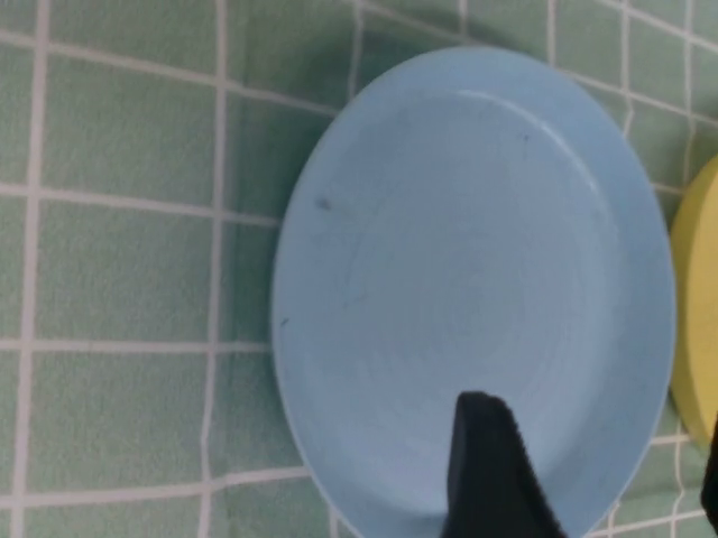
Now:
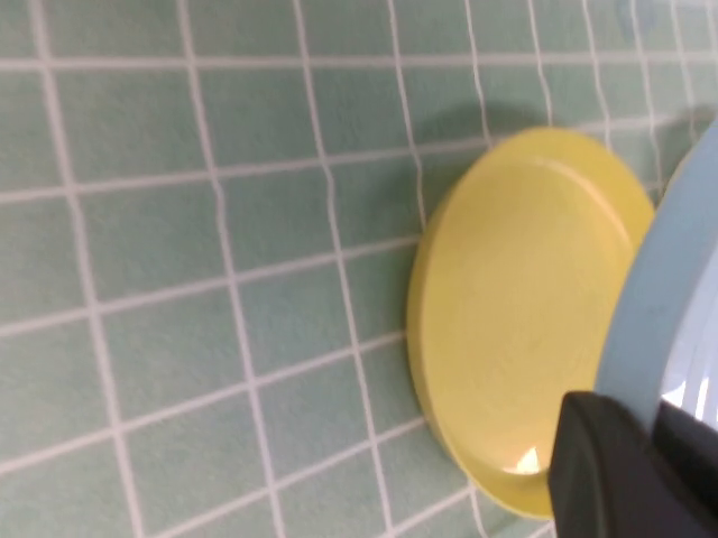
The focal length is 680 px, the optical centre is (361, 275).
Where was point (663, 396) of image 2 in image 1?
moved
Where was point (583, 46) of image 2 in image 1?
out of view
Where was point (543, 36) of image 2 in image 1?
out of view
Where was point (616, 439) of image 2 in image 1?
on the gripper
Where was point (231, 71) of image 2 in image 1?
out of view
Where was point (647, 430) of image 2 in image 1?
on the gripper
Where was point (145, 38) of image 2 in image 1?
out of view
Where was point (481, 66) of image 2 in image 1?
out of view
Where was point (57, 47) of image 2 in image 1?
out of view
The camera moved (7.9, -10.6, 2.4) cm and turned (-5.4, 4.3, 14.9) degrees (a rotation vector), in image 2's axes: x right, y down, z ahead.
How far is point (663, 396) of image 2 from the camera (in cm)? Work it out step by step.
In image 1: it moved, so can't triangulate
Depth by eye ≈ 10.1 cm
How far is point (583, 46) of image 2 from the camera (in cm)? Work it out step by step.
In image 1: out of view, so can't triangulate
Depth by eye ≈ 37.3 cm
